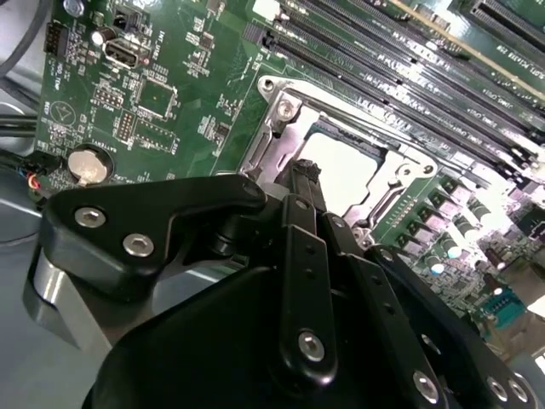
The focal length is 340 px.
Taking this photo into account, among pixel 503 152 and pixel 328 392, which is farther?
pixel 503 152

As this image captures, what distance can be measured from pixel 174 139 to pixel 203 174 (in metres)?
0.024

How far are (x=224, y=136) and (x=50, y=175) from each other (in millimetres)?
101

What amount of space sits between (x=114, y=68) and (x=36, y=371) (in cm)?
13.2

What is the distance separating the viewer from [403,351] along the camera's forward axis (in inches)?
2.80

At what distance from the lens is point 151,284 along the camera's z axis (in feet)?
0.235

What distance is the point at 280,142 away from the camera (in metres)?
0.164

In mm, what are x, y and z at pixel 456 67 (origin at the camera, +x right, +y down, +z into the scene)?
(82, -60, 149)

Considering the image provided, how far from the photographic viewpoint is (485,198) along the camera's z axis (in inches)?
7.34

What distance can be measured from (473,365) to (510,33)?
129mm

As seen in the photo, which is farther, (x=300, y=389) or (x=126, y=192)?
(x=126, y=192)

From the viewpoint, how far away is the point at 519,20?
0.131m

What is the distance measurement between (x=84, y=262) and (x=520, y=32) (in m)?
0.174

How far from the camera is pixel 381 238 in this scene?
202 millimetres

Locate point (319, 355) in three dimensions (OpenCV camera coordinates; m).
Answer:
(0.009, 0.029, 0.063)

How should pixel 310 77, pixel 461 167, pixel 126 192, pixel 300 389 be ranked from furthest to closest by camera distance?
pixel 461 167 → pixel 310 77 → pixel 126 192 → pixel 300 389

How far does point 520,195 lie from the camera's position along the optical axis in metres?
0.184

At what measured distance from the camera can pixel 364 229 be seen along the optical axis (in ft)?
0.629

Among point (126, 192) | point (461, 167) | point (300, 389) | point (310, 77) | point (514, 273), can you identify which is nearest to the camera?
point (300, 389)

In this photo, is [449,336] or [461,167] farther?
[461,167]

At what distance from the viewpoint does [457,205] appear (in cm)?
18.2

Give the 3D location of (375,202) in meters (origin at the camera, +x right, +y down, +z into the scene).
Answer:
(0.056, 0.000, 0.182)

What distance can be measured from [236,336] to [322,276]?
0.027m
